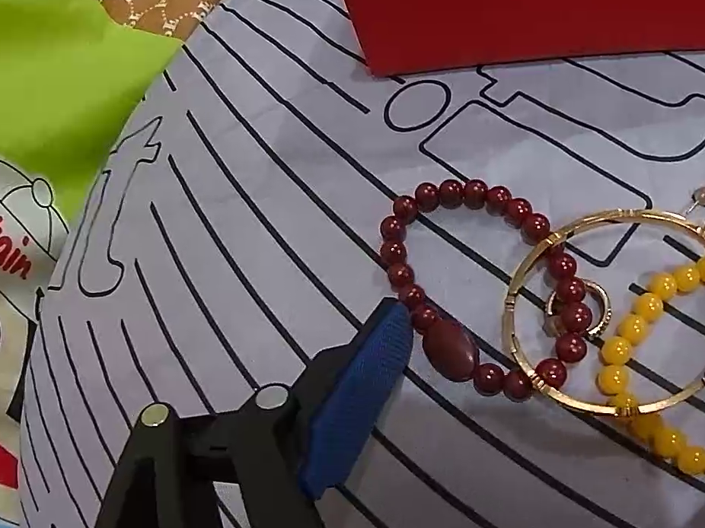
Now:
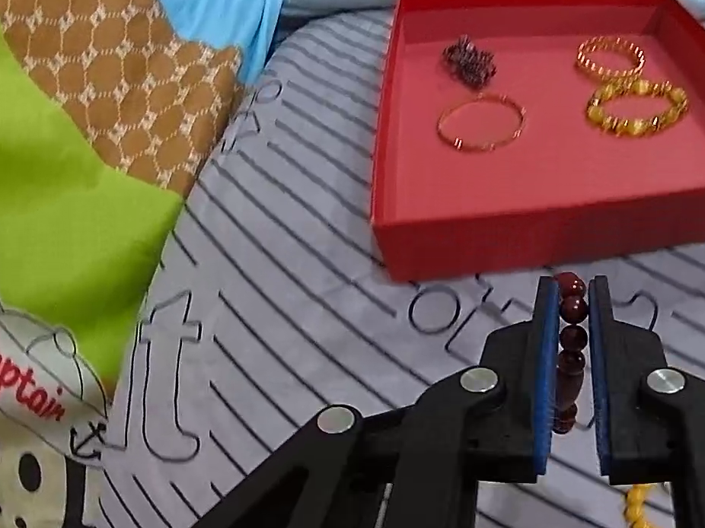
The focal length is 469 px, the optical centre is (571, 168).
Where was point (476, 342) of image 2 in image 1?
[461, 141]
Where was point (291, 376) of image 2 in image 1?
[231, 185]
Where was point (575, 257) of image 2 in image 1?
[606, 48]
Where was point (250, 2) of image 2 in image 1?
out of view
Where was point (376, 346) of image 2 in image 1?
[334, 145]
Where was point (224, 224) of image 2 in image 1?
[214, 50]
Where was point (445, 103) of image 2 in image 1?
out of view
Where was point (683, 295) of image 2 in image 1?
out of view
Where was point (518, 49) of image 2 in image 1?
out of view
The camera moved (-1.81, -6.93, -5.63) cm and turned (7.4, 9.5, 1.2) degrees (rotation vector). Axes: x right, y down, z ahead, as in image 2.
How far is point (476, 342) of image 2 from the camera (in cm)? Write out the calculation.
Same point in image 1: (461, 141)
Lens distortion: too large to triangulate
Depth by eye ≈ 20.3 cm
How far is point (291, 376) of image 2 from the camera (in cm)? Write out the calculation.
Same point in image 1: (231, 185)
Lens distortion: too large to triangulate
Depth by eye ≈ 17.3 cm
